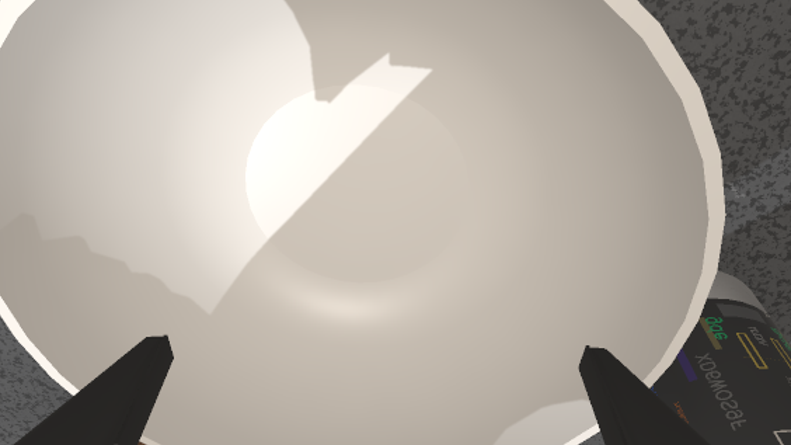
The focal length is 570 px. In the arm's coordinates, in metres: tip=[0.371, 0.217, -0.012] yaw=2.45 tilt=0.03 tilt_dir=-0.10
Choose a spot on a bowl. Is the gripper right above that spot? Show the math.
Bowl: at (340, 201)
Spot straight below the gripper: (388, 190)
Offset right in the image ~ -0.015 m
Offset up in the image ~ -0.004 m
Image right, in the arm's axes = (cos(yaw), sin(yaw)) = (cos(2.45), sin(2.45)) = (-0.770, 0.638)
Image up, in the arm's axes = (-sin(yaw), cos(yaw)) = (-0.638, -0.770)
Move = offset right * image right + offset up * image up = -0.015 * (-0.770, 0.638) + (-0.004) * (-0.638, -0.770) = (0.014, -0.006) m
Target = tip + move = (0.371, 0.217) + (0.014, -0.006) = (0.385, 0.211) m
Distance to move = sqrt(0.014**2 + (-0.006)**2) = 0.015 m
Lined up (within 0.02 m)? 0.015 < 0.02, so yes
